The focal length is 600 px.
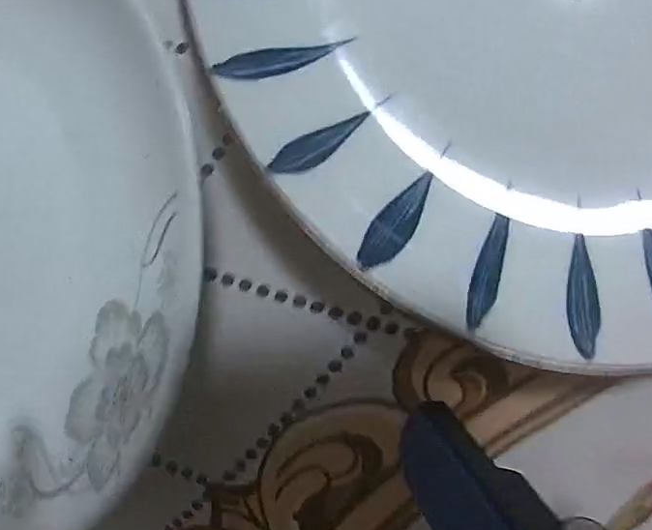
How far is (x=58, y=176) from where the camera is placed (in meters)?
0.158

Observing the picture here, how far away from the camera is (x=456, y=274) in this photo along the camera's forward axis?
132mm

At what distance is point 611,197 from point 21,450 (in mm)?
183

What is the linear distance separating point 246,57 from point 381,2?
0.125 feet

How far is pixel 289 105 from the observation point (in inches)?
5.43

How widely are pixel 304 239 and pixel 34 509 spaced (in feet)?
0.393

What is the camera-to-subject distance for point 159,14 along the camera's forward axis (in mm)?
151

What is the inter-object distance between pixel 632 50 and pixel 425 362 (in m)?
0.095

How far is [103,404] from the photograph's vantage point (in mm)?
158

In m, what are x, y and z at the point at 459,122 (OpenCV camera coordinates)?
(0.034, -0.033, 0.140)

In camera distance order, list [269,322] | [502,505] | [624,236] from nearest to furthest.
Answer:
[502,505]
[624,236]
[269,322]

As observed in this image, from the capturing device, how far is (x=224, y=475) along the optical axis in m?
0.154

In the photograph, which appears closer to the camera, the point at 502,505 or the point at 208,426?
the point at 502,505

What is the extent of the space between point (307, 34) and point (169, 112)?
0.041 m

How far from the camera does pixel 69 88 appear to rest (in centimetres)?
15.6

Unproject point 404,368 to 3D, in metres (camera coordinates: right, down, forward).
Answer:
(0.020, 0.025, 0.145)

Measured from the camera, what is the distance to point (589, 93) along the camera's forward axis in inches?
5.29

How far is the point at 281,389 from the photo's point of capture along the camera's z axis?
5.93 inches

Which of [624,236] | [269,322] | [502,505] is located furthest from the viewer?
[269,322]

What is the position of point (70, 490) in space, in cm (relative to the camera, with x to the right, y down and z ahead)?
(-7.3, 7.0, 15.9)

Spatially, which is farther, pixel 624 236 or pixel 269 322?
pixel 269 322

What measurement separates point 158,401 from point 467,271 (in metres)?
0.082

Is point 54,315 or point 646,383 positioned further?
point 54,315
